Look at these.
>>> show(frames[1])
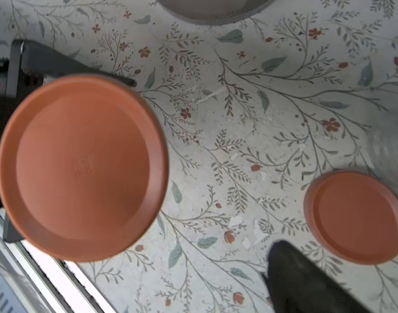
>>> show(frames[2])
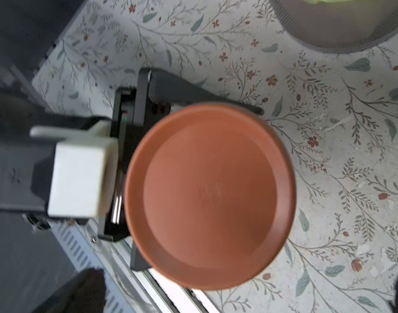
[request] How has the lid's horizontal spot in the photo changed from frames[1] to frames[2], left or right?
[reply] right
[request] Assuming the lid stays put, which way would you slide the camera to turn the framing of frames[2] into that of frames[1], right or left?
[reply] right
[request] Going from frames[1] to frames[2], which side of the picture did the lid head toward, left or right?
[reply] right
